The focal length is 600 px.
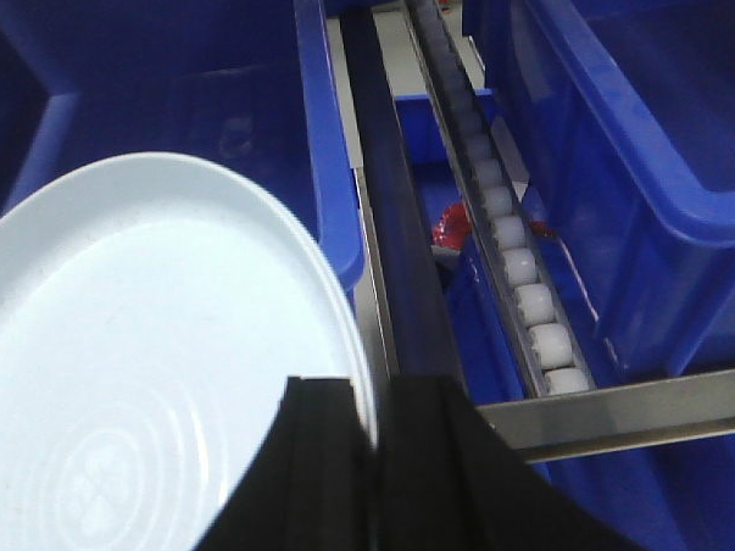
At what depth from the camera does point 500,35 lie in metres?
0.54

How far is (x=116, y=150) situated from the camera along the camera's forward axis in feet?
1.94

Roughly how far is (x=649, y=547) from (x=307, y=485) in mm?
766

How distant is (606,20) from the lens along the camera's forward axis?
25.67 inches

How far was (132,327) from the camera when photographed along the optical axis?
16.5cm

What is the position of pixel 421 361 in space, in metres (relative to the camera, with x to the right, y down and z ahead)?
(0.034, 0.055, 0.386)

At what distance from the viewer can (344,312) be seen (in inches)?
4.63

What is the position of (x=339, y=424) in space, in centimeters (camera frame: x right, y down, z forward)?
(-0.5, 2.4, 9.8)

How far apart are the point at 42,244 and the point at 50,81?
1.880ft

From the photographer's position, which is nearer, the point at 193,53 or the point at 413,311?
the point at 413,311

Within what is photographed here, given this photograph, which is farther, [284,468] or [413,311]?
[413,311]

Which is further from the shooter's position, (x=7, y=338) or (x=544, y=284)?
(x=544, y=284)

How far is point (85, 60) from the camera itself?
0.64 metres

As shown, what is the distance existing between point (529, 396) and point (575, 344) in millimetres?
51

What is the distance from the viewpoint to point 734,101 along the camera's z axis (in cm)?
54.3

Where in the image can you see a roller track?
(513, 262)

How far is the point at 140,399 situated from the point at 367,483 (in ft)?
0.27

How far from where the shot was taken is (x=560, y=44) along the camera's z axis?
13.60 inches
